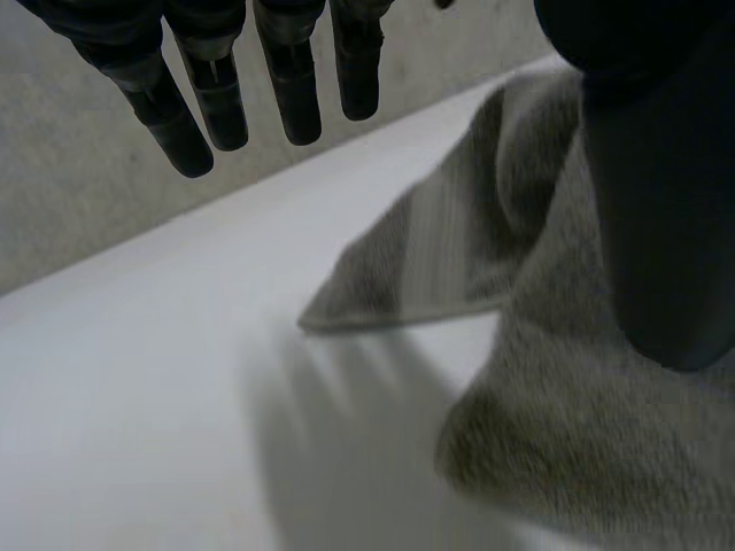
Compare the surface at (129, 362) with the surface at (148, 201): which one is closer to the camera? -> surface at (129, 362)
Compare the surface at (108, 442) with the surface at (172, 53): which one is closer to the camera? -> surface at (108, 442)
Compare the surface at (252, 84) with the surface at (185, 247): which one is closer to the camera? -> surface at (185, 247)
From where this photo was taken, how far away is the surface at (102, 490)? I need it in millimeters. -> 252
